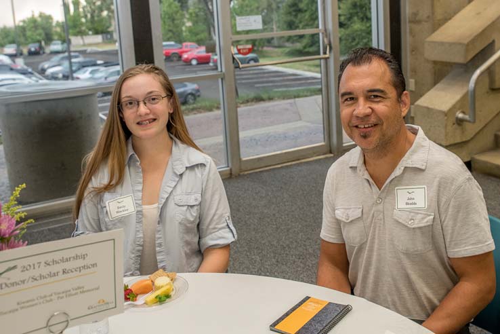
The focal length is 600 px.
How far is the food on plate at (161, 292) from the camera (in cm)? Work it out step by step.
Opposite edges: (145, 303), (173, 287)
Real size ≈ 8.7 cm
Size in the image = √((173 - 145)² + (303 - 287)²) = 32 px
Distance from the camera = focal length × real size / size in the image = 600 × 8.7 / 32 = 163.1 cm
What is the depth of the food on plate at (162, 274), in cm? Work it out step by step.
Opposite edges: (148, 276), (176, 275)
Real size ≈ 7.7 cm
Size in the image = √((176 - 148)² + (276 - 275)²) = 28 px
Distance from the camera = focal length × real size / size in the image = 600 × 7.7 / 28 = 165.0 cm
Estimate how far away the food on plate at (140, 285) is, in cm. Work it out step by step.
Opposite edges: (129, 286), (153, 286)
Real size ≈ 6.4 cm
Size in the image = 153 - 129 = 24 px
Distance from the camera = focal length × real size / size in the image = 600 × 6.4 / 24 = 160.0 cm
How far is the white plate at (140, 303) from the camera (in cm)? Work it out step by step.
Opposite edges: (124, 307), (188, 282)
Real size ≈ 18.6 cm
Size in the image = √((188 - 124)² + (307 - 282)²) = 69 px
Distance from the camera = focal length × real size / size in the image = 600 × 18.6 / 69 = 161.7 cm
